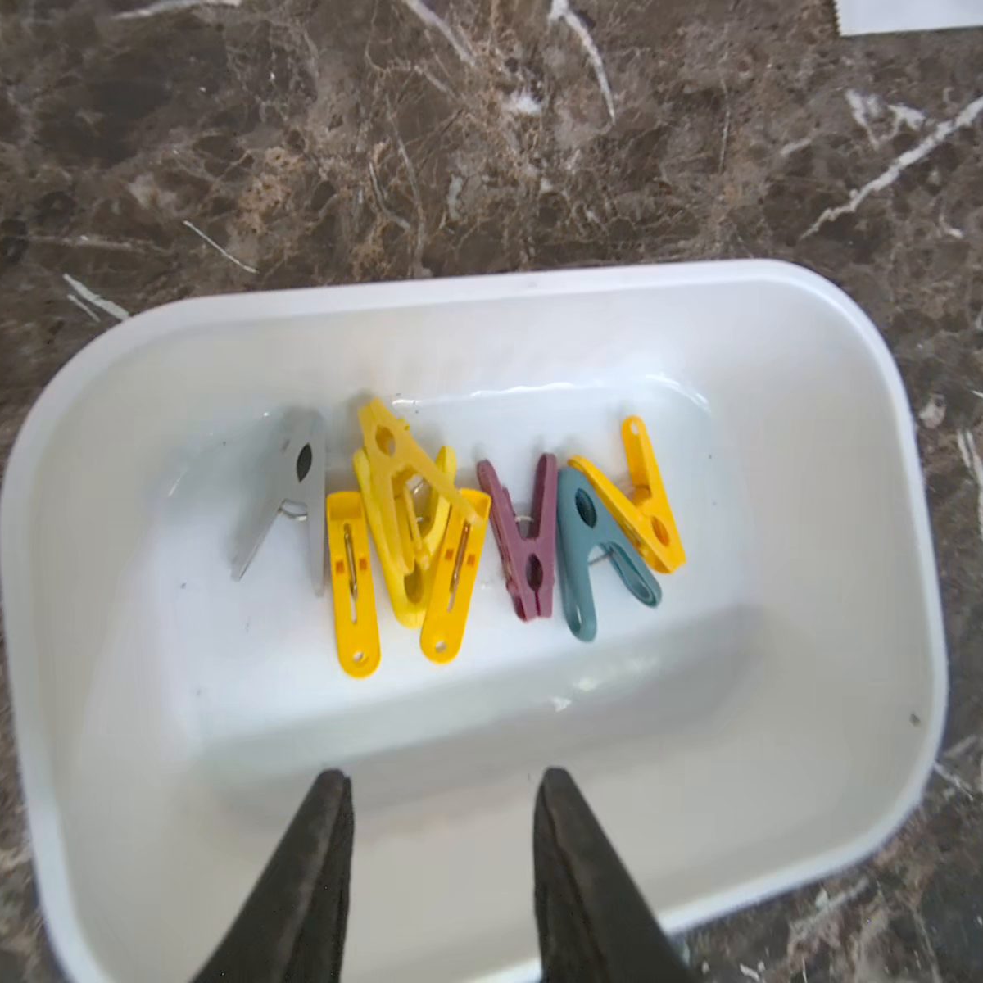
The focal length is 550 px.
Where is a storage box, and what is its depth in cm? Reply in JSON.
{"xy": [855, 510], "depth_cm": 18.0}
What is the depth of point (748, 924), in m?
0.222
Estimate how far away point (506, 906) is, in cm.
15.0
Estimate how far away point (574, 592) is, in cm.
19.4
